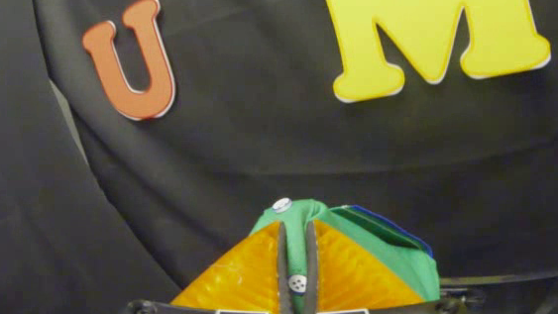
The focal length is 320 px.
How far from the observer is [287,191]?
2.228 ft

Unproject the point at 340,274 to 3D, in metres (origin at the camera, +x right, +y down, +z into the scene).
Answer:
(0.020, 0.049, 0.105)

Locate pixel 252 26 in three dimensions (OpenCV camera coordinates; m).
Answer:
(-0.049, -0.256, 0.507)

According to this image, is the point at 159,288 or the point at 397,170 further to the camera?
the point at 159,288

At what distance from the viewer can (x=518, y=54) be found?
36.0cm

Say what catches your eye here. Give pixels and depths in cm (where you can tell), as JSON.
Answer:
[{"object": "black cloth wall", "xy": [253, 134], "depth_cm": 62.9}, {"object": "green buttoned cloth garment", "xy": [387, 252]}]

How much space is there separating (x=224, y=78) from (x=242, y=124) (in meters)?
0.11

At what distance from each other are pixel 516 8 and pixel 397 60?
0.723 feet

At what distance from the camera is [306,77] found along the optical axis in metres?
0.52

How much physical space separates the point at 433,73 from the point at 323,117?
20.8 cm

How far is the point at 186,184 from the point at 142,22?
0.46m

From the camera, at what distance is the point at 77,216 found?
0.77 metres

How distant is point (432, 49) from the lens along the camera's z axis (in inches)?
16.22

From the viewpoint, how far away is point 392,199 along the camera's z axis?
23.71 inches

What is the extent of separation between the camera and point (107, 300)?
0.78 meters

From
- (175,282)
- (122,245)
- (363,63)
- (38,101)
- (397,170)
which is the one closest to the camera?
(363,63)

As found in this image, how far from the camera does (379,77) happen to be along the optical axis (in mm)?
471

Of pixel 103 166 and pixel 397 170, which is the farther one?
pixel 103 166
